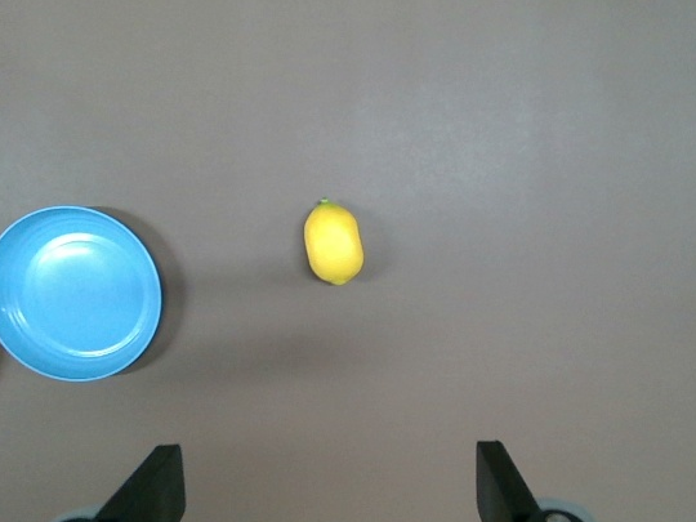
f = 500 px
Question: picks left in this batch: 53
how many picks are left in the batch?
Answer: There are 53 picks left.

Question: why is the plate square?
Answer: it isn't, it's round

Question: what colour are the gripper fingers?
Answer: black

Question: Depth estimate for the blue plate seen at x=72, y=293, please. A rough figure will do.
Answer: 23 in

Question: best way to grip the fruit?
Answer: gently, around its middle

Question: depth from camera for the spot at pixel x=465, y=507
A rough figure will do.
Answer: 23 in

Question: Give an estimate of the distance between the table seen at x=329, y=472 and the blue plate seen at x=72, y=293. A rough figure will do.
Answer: 14 in

